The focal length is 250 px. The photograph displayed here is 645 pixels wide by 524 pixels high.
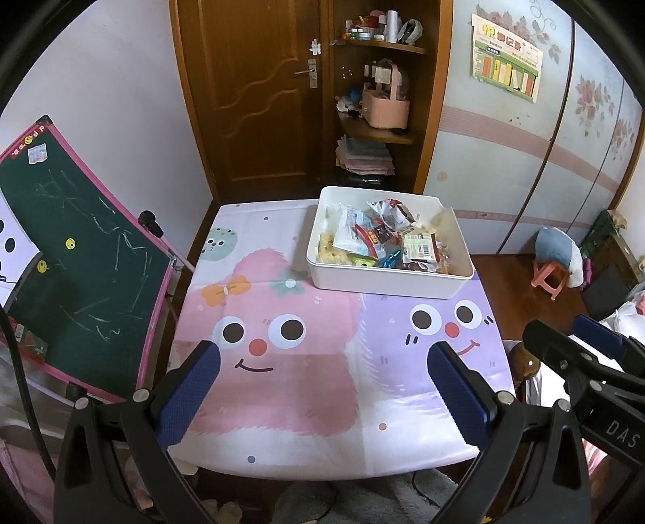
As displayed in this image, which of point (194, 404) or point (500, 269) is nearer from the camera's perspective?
point (194, 404)

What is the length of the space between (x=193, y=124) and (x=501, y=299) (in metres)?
2.225

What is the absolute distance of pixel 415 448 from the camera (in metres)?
0.299

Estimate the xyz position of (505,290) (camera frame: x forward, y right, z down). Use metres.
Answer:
(1.263, 1.181, 0.106)

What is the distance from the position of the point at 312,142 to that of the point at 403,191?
71.9 cm

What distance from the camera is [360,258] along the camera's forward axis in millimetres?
513

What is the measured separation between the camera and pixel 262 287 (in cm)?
49.8

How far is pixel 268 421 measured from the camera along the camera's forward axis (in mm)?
338

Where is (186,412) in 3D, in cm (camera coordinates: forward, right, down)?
(7.2, -5.0, 5.2)

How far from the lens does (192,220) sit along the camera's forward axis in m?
1.426

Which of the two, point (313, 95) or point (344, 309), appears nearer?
point (344, 309)

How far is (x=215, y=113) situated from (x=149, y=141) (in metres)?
0.534

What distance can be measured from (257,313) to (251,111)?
1362 mm

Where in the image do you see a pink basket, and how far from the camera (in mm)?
(385, 109), 867 mm

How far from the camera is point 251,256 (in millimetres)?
553

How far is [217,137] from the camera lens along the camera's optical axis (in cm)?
135.6

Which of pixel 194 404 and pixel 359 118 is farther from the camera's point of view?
pixel 359 118

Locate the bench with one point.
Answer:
(282, 403)

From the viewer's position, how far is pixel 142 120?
0.769m
